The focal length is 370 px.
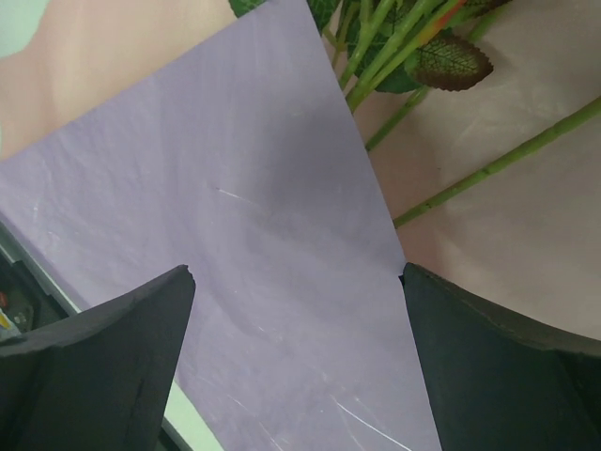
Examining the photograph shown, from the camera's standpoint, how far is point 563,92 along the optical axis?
0.446 feet

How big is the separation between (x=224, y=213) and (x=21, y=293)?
1.206ft

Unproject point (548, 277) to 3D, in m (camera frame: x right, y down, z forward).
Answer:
(0.106, 0.020, 0.156)

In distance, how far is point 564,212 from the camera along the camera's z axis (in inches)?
5.76

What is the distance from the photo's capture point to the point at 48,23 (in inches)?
11.46

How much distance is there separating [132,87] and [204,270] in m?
0.139

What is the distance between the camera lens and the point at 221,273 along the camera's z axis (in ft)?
0.839

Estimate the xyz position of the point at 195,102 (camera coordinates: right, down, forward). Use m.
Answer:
(-0.066, -0.080, 0.229)

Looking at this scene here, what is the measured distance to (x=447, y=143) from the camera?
162 millimetres

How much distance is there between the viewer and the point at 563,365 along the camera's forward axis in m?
0.059

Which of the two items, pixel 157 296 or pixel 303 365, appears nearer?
pixel 157 296

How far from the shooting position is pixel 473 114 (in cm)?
15.4

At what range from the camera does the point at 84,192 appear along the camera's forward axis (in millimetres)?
326

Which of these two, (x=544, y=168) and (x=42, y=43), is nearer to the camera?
(x=544, y=168)

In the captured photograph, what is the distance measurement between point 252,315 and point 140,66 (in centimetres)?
18.6

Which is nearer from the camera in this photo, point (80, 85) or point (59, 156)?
point (80, 85)

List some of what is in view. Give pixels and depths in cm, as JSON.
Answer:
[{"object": "stems", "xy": [399, 42], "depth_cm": 12.0}]

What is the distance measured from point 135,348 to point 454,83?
5.03 inches
